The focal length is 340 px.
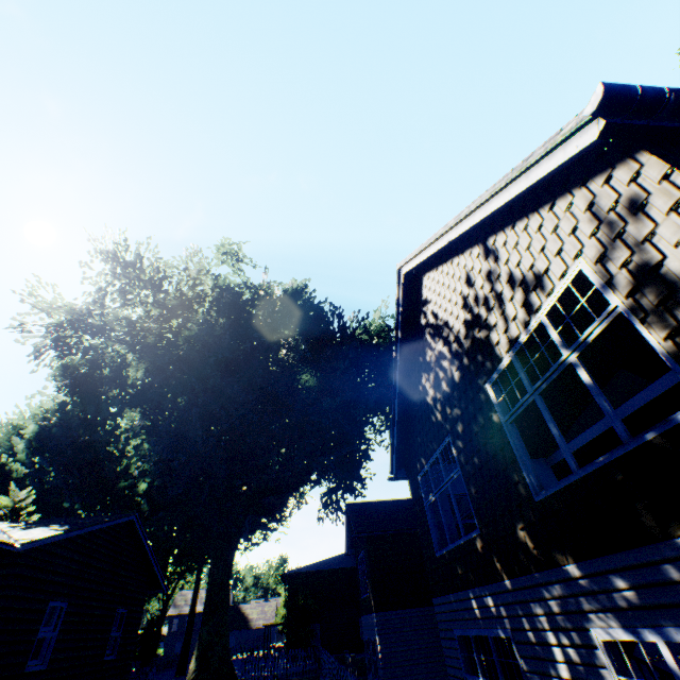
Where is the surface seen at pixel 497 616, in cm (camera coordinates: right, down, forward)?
(284, 498, 612)

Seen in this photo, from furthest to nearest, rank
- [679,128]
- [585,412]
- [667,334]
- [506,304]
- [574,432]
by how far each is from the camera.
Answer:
1. [574,432]
2. [585,412]
3. [506,304]
4. [679,128]
5. [667,334]

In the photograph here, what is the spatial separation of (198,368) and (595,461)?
1013 inches

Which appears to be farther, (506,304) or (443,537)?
(443,537)

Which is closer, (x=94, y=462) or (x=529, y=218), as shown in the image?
(x=529, y=218)

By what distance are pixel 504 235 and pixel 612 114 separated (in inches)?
96.3

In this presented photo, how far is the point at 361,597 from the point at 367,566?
11.4 ft

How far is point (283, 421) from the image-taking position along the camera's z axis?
26.6m

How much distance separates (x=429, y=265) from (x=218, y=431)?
18.8m

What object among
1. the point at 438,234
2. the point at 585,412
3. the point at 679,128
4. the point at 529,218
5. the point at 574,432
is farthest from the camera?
the point at 574,432

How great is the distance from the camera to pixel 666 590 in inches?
129

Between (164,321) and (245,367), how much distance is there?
7.73 meters

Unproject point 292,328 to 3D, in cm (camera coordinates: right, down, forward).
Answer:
(-409, -96, 2939)

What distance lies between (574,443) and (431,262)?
7512mm

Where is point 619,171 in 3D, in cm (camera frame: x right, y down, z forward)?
(303, -182, 368)

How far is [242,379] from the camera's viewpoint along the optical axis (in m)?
22.8

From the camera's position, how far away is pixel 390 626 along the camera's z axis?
16.4m

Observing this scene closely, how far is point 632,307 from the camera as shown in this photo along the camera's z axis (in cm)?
356

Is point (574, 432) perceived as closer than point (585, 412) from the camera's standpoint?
No

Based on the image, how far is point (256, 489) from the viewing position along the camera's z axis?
26203mm

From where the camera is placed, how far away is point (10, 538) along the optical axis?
33.0ft

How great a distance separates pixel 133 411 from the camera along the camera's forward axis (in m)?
21.2

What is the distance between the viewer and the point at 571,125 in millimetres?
3701
